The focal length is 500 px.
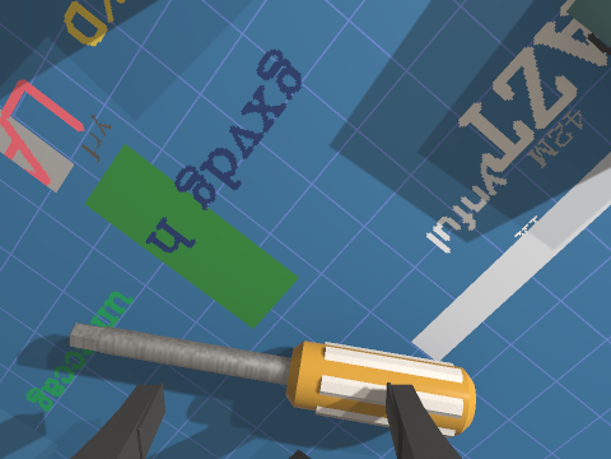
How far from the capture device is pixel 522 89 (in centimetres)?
13.8

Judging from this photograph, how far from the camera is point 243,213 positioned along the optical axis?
15.6 centimetres

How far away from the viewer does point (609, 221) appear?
5.83 inches

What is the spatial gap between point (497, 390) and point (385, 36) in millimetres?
120

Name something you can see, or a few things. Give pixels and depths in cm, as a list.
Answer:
- screwdriver [309, 374]: 15.0 cm

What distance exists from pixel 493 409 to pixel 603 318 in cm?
4.7

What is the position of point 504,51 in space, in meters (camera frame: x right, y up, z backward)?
(0.054, 0.048, -0.135)

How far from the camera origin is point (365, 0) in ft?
0.439

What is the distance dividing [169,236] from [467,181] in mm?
94

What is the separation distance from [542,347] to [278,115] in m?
0.112

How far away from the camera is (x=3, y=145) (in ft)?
0.508

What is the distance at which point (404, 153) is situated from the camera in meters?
0.146

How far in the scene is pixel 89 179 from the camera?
0.156 m

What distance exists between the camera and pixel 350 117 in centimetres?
14.4

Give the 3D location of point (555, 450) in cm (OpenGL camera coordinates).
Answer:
(8.7, -7.7, -17.5)
